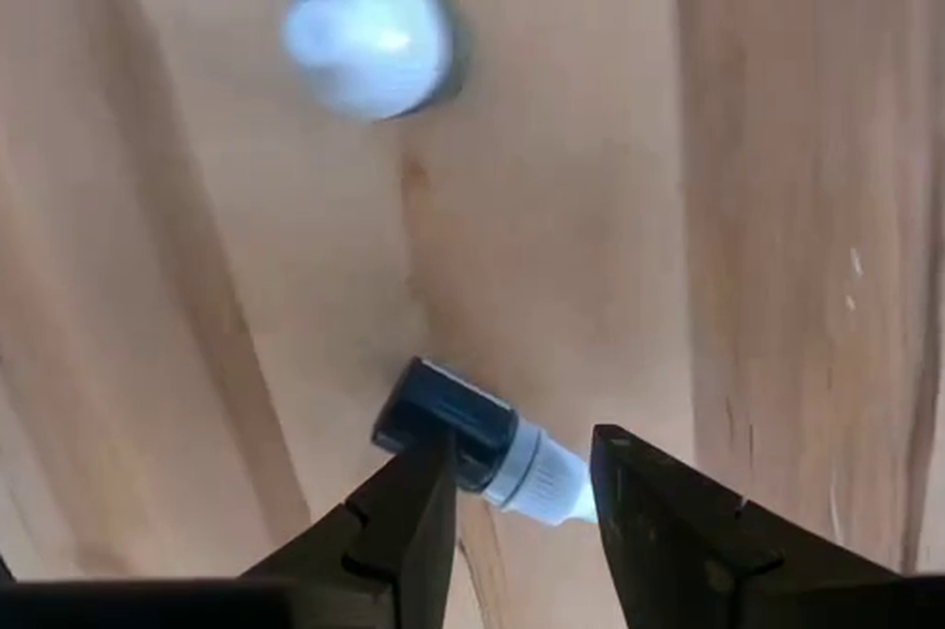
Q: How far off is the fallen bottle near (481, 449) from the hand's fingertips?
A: Roughly 0.4 inches
